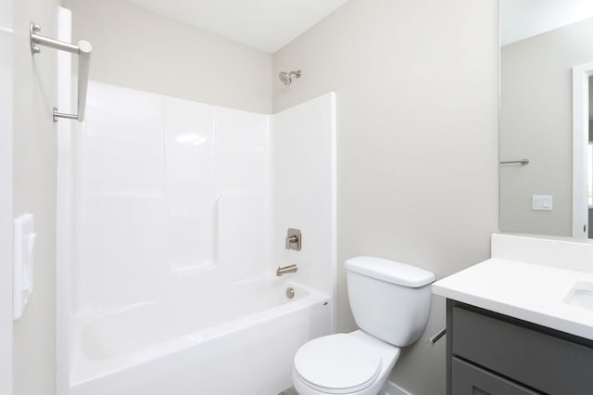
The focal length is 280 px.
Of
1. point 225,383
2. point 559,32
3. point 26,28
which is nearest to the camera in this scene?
point 26,28

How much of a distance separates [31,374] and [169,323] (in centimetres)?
148

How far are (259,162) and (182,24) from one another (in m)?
1.18

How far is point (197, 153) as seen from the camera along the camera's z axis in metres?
2.10

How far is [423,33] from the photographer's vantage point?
1.47m

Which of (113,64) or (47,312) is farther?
(113,64)

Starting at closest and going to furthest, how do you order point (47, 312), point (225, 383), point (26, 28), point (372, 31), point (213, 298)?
point (26, 28), point (47, 312), point (225, 383), point (372, 31), point (213, 298)

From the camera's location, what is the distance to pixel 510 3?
1.18m

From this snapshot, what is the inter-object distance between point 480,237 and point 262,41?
2.16 m

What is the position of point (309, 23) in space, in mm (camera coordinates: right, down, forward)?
(102, -1313, 2113)

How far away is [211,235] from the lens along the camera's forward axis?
2182mm

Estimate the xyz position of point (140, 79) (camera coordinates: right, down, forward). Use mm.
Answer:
(-1072, -811, 1919)

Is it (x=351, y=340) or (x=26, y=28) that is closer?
(x=26, y=28)

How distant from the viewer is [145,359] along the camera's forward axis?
3.93 ft

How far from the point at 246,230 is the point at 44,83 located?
5.54 feet

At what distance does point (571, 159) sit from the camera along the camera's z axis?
42.0 inches

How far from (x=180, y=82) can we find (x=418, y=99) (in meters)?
1.66

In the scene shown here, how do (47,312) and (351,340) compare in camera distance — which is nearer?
(47,312)

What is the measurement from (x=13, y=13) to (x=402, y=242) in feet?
5.34

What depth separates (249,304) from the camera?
2.28 metres

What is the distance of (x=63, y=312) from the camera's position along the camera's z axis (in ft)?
3.71

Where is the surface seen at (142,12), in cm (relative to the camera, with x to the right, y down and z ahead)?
(-106, -127, 192)

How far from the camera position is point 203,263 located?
213 cm
